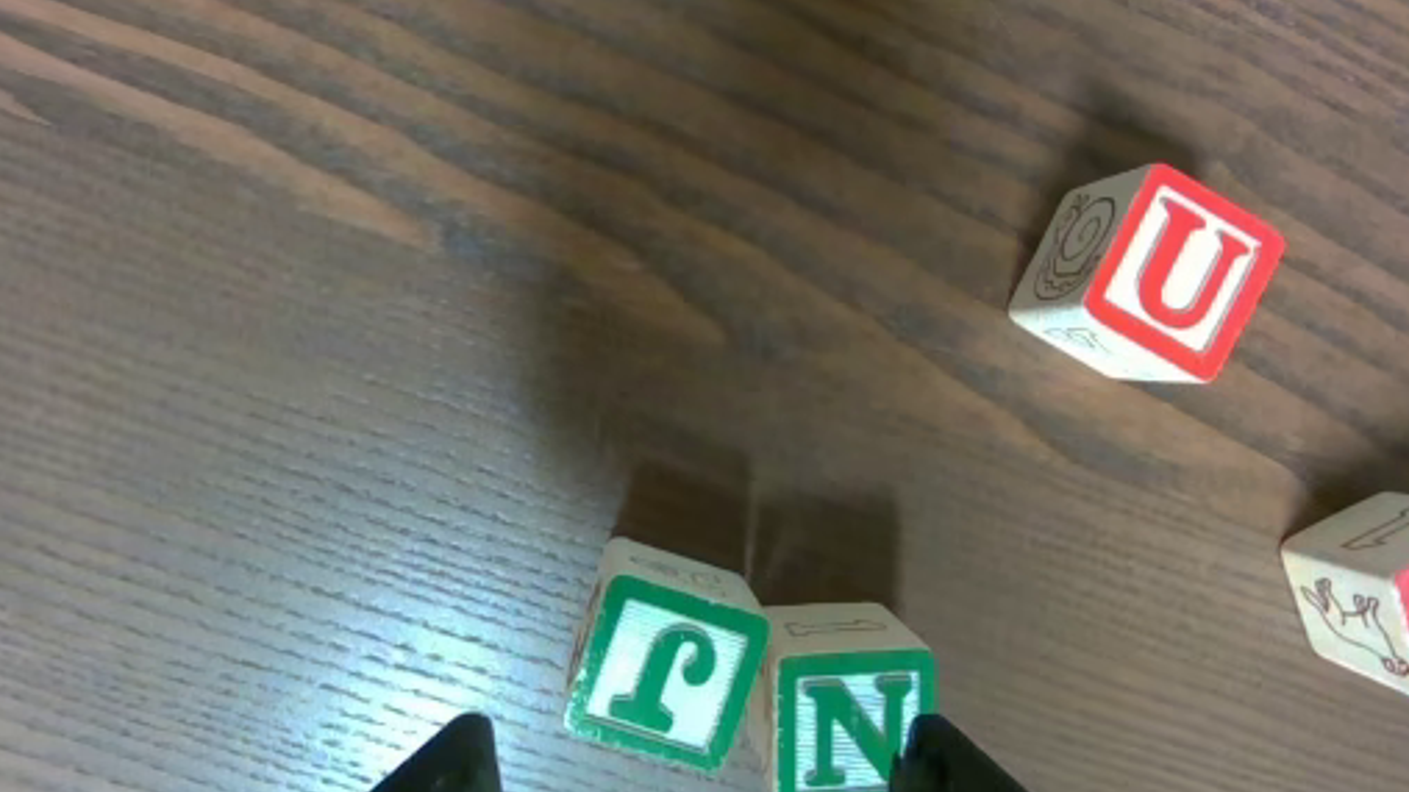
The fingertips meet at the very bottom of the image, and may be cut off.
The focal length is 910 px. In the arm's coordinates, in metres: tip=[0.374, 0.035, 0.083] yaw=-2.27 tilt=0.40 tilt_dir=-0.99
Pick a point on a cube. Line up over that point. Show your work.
Cube: pixel (673, 632)
Where the gripper would land: (639, 618)
Error right in the picture ≈ 0.006 m
Error up in the picture ≈ -0.003 m
Picture right, in the arm's axes = (cos(yaw), sin(yaw)) = (cos(-2.27), sin(-2.27)) = (-0.644, -0.765)
Picture up, in the arm's axes = (-sin(yaw), cos(yaw)) = (0.765, -0.644)
Move = error right × picture right + error up × picture up = 0.006 × (-0.644, -0.765) + (-0.003) × (0.765, -0.644) = (-0.006, -0.003) m
Target = tip + move = (0.374, 0.035) + (-0.006, -0.003) = (0.368, 0.032) m
Distance to move = √((-0.006)² + (-0.003)²) = 0.007 m
Lined up to begin with (within 0.02 m)? 0.007 < 0.02, so yes
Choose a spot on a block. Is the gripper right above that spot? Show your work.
Block: pixel (1157, 262)
Where the gripper would land: (639, 618)
Error right in the picture ≈ 0.091 m
Error up in the picture ≈ 0.062 m
Picture right, in the arm's axes = (cos(yaw), sin(yaw)) = (cos(-2.27), sin(-2.27)) = (-0.644, -0.765)
Picture up, in the arm's axes = (-sin(yaw), cos(yaw)) = (0.765, -0.644)
Move = error right × picture right + error up × picture up = 0.091 × (-0.644, -0.765) + 0.062 × (0.765, -0.644) = (-0.011, -0.110) m
Target = tip + move = (0.374, 0.035) + (-0.011, -0.110) = (0.363, -0.075) m
Distance to move = √((-0.011)² + (-0.110)²) = 0.111 m
Lined up (within 0.02 m)? 0.111 ≥ 0.02, so no
